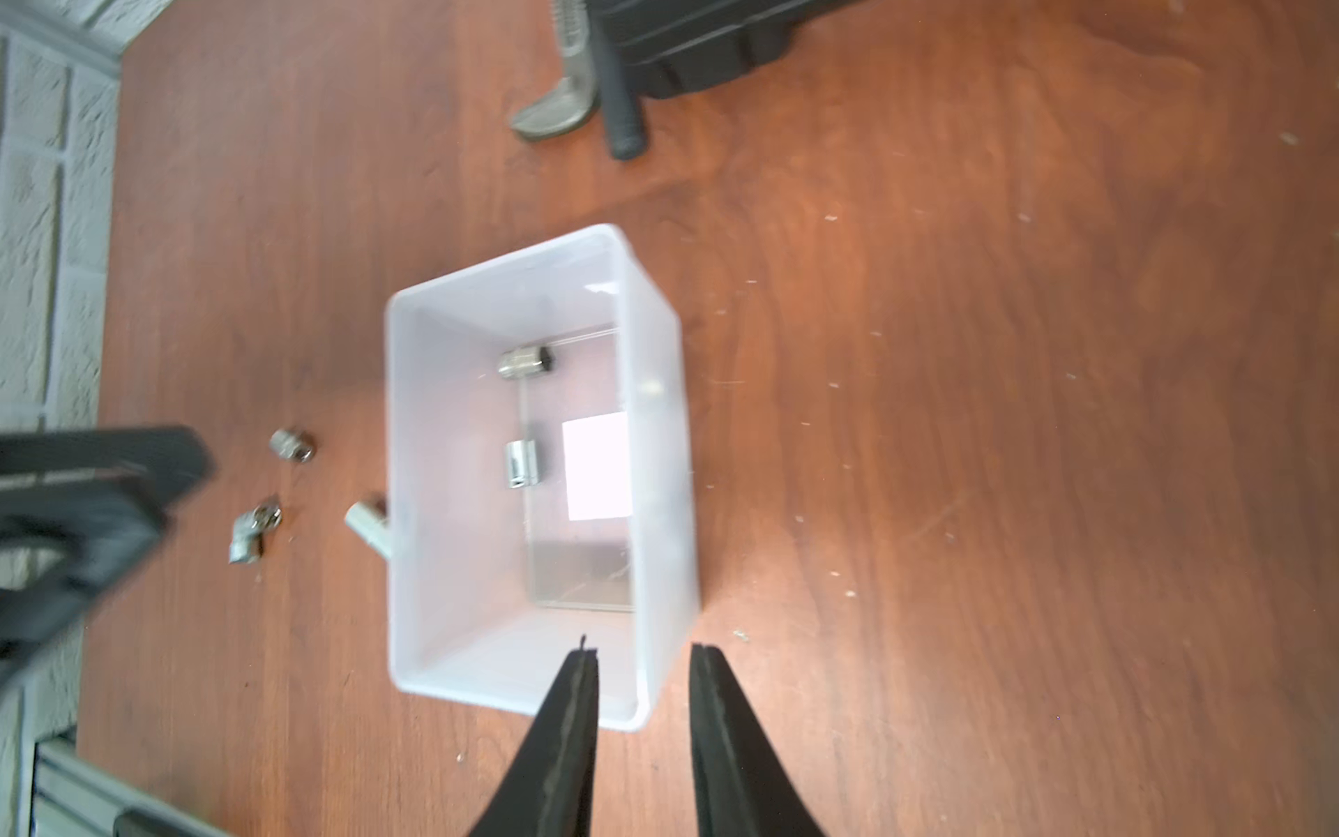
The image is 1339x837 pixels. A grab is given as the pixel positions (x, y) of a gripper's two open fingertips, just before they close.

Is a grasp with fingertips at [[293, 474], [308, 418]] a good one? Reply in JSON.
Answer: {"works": true}

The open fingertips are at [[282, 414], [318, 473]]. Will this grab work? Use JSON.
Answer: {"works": true}

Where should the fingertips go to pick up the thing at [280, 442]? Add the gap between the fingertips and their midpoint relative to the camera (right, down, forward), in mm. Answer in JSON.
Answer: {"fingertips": [[291, 471], [305, 418]], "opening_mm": 37, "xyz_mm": [-249, 22, 335]}

